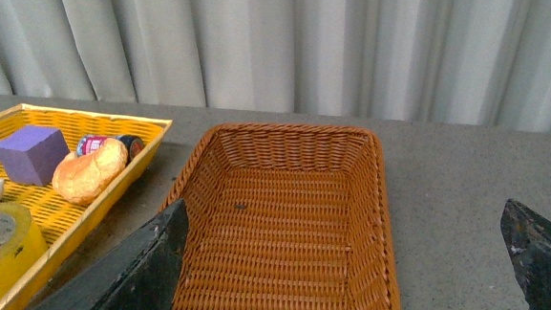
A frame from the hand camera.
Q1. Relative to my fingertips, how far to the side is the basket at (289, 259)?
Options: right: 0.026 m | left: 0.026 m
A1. left: 0.026 m

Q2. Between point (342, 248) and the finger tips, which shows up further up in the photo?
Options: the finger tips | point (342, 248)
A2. the finger tips

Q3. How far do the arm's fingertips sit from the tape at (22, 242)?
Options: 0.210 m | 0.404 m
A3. 0.404 m

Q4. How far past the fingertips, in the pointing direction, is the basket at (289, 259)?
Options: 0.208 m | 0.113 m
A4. 0.208 m

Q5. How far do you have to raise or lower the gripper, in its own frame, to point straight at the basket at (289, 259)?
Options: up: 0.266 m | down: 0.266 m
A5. down: 0.266 m

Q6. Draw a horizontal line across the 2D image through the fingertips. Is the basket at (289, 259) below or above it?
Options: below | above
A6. below

